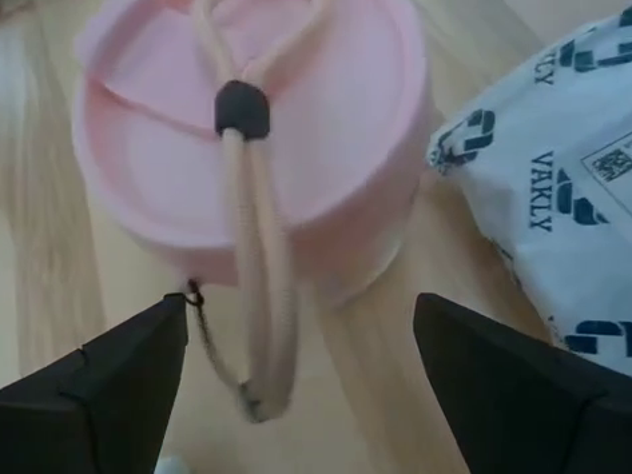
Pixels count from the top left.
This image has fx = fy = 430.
If a zoomed-in crop is centered on the white printed packet seen at (x=580, y=194) and I want it on the pink-lidded jar instead, which way do I slide the crop, left or right? -> left
On the horizontal interval spanning the centers of the pink-lidded jar and the white printed packet seen at (x=580, y=194), which end, right or left, is the white printed packet seen at (x=580, y=194) at? -> right
